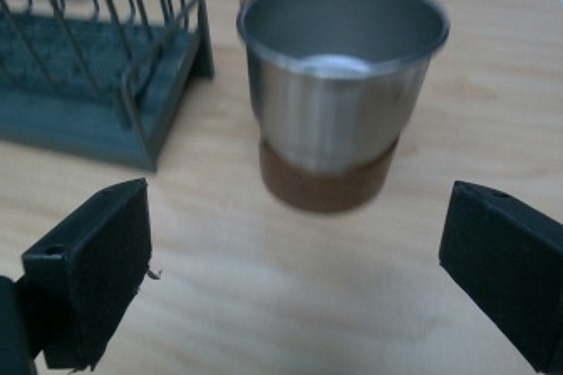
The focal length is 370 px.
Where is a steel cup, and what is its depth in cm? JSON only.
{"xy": [340, 91], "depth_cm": 11.9}
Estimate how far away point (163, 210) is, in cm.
18.7
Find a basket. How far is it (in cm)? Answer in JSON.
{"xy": [72, 91], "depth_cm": 21.4}
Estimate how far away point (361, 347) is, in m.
0.140
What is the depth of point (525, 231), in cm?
6.6
